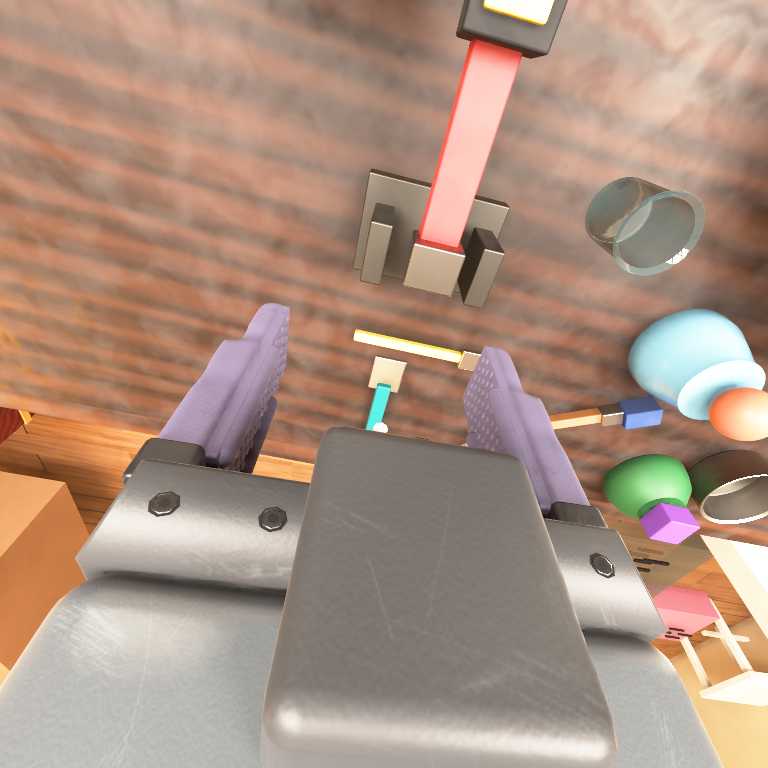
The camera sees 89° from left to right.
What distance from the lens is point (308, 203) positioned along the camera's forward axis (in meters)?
0.376

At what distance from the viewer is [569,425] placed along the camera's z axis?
0.513m

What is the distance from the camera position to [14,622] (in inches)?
56.43

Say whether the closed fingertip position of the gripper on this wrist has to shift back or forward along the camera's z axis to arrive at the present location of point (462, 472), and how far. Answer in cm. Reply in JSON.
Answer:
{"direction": "back", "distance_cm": 10.4}

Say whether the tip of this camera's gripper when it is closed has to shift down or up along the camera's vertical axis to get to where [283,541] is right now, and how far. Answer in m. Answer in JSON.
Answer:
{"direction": "down", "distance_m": 0.037}

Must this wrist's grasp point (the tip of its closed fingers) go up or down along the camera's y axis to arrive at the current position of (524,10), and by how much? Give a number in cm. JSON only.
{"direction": "up", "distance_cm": 17.9}

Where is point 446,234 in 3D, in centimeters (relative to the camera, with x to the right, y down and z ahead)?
(4.7, -11.1, 28.8)

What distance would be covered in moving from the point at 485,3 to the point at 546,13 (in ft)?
0.104

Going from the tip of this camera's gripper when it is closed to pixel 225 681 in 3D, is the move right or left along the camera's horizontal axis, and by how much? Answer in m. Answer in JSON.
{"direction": "left", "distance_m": 0.019}

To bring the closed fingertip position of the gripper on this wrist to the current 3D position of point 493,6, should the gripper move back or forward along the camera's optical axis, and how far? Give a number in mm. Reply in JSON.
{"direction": "forward", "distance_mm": 40}

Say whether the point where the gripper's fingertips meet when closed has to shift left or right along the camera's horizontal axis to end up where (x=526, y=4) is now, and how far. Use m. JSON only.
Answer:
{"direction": "right", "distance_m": 0.073}

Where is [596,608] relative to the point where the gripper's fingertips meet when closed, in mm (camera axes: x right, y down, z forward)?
(36, 50, -92)

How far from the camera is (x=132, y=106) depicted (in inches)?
13.20

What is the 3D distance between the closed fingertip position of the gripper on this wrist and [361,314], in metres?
0.297

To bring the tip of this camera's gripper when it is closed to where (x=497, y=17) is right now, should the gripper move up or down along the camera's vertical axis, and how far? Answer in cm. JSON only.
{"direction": "up", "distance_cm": 18.1}

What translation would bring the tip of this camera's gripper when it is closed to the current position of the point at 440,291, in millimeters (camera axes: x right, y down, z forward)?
(45, -60, 144)

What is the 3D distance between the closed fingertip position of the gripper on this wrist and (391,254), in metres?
0.249

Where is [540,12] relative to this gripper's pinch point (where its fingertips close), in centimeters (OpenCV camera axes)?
(8.1, -17.8, 4.0)
